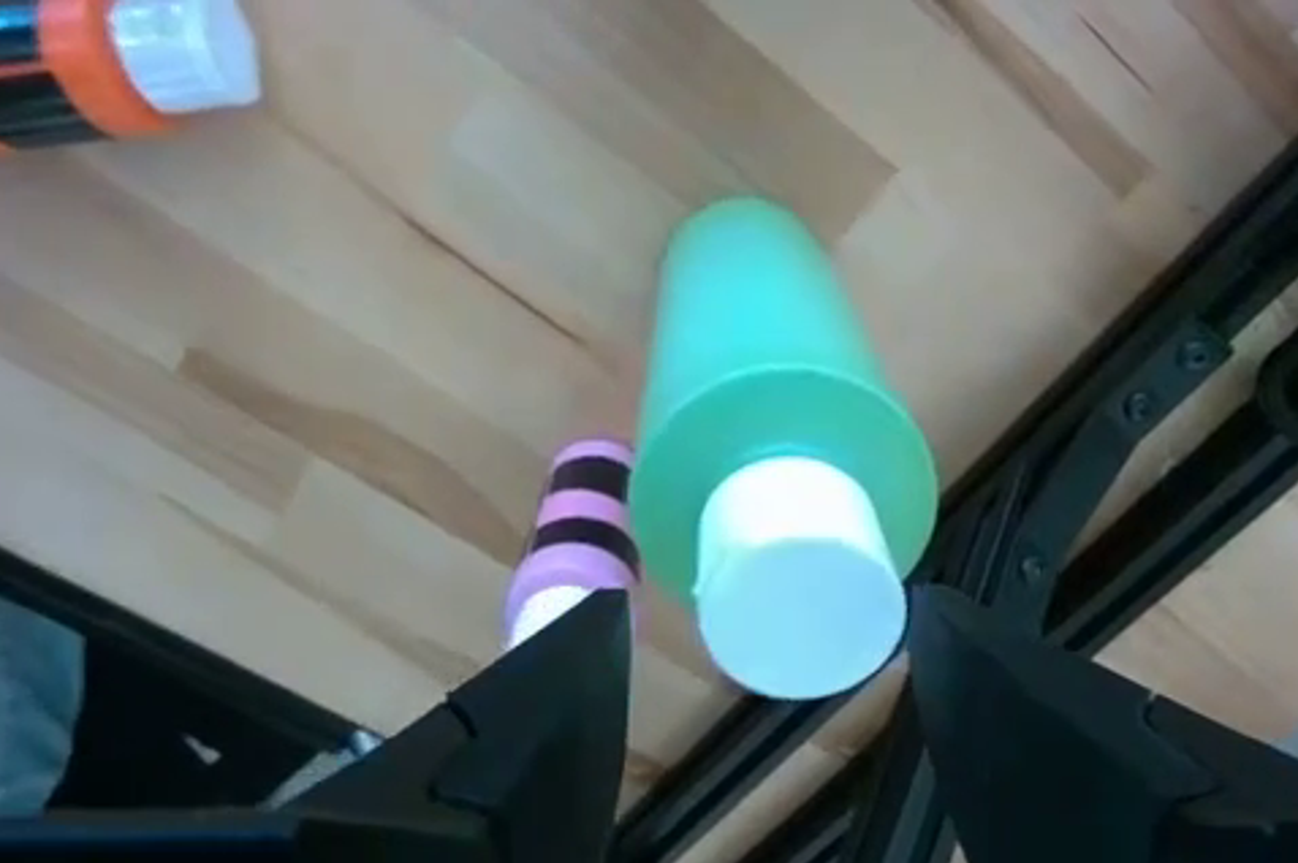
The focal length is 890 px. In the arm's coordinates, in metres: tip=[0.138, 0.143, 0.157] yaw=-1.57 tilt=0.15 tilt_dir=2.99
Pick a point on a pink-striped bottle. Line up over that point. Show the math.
Pink-striped bottle: at (568, 530)
Spot straight below the gripper: (789, 603)
Error right in the picture ≈ -0.049 m
Error up in the picture ≈ -0.054 m, after correcting for the viewing angle (in raw pixels, the point is above the landing spot)
Picture right, in the arm's axes = (cos(yaw), sin(yaw)) = (cos(-1.57), sin(-1.57)) = (0.001, -1.000)
Picture up, in the arm's axes = (-sin(yaw), cos(yaw)) = (1.000, 0.001)
Move = error right × picture right + error up × picture up = -0.049 × (0.001, -1.000) + (-0.054) × (1.000, 0.001) = (-0.054, 0.049) m
Goal = tip + move = (0.138, 0.143) + (-0.054, 0.049) = (0.084, 0.192) m
Distance to move = √((-0.054)² + 0.049²) = 0.073 m
Lined up to begin with (within 0.02 m)? 0.073 ≥ 0.02, so no
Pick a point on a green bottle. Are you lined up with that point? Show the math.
Green bottle: at (777, 465)
Spot straight below the gripper: (789, 603)
Error right in the picture ≈ -0.001 m
Error up in the picture ≈ 0.011 m
Picture right, in the arm's axes = (cos(yaw), sin(yaw)) = (cos(-1.57), sin(-1.57)) = (0.001, -1.000)
Picture up, in the arm's axes = (-sin(yaw), cos(yaw)) = (1.000, 0.001)
Move = error right × picture right + error up × picture up = -0.001 × (0.001, -1.000) + 0.011 × (1.000, 0.001) = (0.011, 0.001) m
Goal = tip + move = (0.138, 0.143) + (0.011, 0.001) = (0.149, 0.144) m
Distance to move = √(0.011² + 0.001²) = 0.011 m
Lined up (within 0.02 m)? 0.011 < 0.02, so yes
